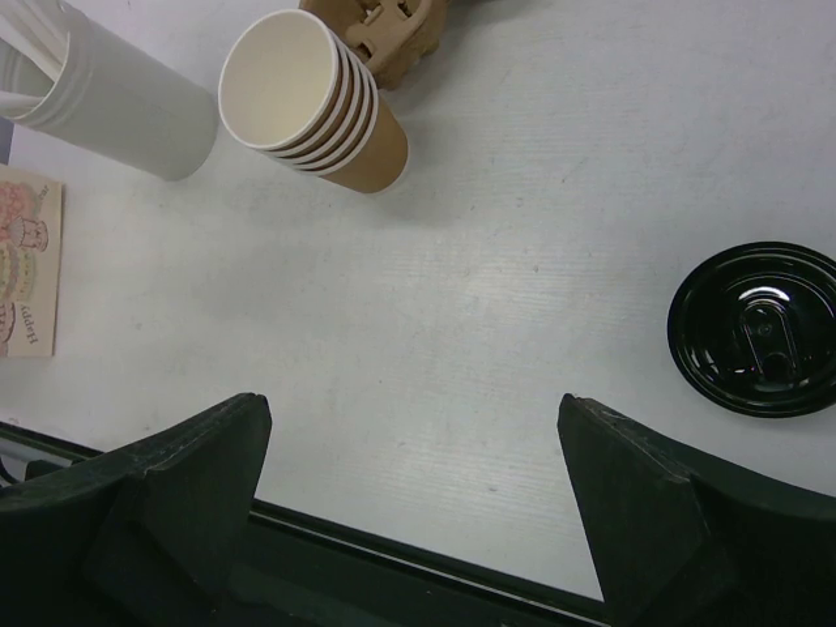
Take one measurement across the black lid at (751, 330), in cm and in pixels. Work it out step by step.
Actual size ≈ 9.6 cm
Edge pixels: (751, 244), (751, 414)
Size in the image = 414 - 244 = 170 px
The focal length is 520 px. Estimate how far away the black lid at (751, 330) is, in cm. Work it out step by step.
Distance from the camera = focal length · actual size / size in the image = 520 · 9.6 / 170 = 29.4 cm
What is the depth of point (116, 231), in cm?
56.0
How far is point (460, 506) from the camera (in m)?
0.383
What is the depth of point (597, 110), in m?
0.369
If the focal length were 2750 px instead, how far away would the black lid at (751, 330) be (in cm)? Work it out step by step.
Distance from the camera = focal length · actual size / size in the image = 2750 · 9.6 / 170 = 155.3 cm
